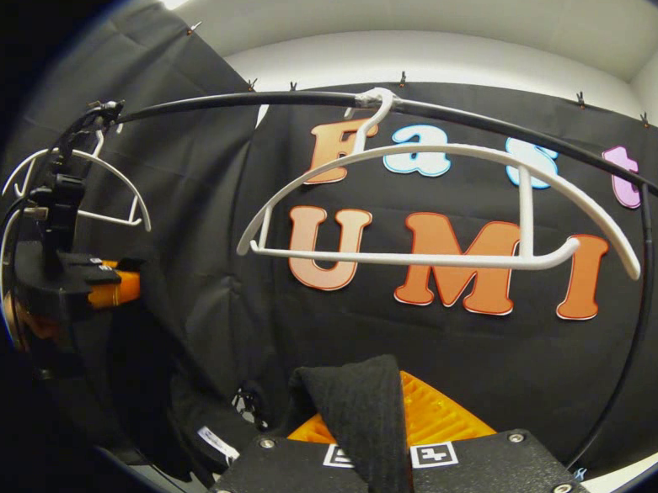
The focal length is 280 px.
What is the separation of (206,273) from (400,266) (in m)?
0.77

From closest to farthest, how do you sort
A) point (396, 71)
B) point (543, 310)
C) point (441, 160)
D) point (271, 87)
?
1. point (543, 310)
2. point (441, 160)
3. point (396, 71)
4. point (271, 87)

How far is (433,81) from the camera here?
963 mm

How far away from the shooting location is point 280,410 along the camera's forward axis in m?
0.94

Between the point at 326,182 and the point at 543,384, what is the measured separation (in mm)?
1155

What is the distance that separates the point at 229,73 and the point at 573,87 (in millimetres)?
1697

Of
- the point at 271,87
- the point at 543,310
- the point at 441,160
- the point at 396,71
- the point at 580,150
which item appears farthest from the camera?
the point at 271,87

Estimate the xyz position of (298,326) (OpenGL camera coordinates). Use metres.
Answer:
(-0.122, -0.332, -0.959)

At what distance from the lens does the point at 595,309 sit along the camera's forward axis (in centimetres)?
52.4

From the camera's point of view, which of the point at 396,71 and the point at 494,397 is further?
the point at 396,71

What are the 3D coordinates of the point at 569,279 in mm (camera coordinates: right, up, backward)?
(742, -125, -590)

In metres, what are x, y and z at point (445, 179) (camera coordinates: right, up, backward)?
(0.388, 0.263, -0.827)

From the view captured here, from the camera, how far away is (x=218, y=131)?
40.63 inches

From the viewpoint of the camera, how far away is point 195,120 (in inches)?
37.38

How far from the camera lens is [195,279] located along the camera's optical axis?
0.99 meters

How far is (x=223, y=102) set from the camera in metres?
0.28

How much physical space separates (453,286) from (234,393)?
104.9 centimetres

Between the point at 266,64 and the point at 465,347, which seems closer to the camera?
the point at 465,347

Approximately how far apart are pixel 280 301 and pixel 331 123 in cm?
85.7

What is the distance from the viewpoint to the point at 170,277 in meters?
0.92

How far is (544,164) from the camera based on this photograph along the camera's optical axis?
65.8 centimetres

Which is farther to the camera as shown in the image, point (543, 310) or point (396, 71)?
point (396, 71)

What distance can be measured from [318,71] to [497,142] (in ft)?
3.67
